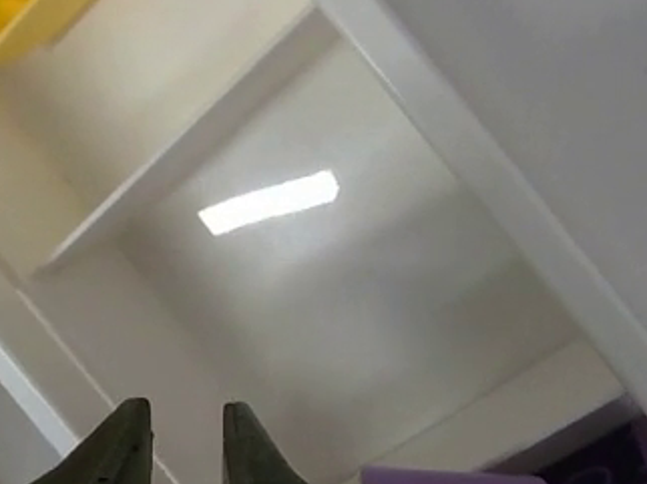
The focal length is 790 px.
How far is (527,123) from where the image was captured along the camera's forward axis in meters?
0.18

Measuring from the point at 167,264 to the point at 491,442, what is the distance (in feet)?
0.29

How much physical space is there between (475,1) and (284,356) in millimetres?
91

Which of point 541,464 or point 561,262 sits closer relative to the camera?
point 561,262

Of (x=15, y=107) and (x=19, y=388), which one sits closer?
(x=19, y=388)

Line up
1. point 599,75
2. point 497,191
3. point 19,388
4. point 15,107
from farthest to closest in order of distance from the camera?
point 15,107 > point 599,75 > point 19,388 > point 497,191

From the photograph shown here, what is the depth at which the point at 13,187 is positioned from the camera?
0.18 meters

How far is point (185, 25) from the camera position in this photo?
18.4 centimetres

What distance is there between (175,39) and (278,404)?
0.305ft

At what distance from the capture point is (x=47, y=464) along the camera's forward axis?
22.3 cm

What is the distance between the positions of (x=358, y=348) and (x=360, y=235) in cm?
2.8

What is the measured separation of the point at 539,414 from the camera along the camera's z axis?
0.16 m

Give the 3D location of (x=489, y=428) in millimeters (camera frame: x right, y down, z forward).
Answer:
(35, 40, 169)

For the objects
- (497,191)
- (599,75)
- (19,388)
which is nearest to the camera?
(497,191)

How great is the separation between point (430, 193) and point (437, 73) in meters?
0.07

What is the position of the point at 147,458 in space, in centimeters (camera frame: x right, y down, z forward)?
(-3.2, 4.0, 13.9)

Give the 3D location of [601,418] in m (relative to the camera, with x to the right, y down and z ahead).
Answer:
(0.062, 0.040, 0.183)

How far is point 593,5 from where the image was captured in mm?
170

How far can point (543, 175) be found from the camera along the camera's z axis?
7.03 inches

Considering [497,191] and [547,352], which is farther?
[547,352]

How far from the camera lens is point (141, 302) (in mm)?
192

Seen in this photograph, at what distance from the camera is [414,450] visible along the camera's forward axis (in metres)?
0.19

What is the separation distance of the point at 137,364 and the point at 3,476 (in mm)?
88
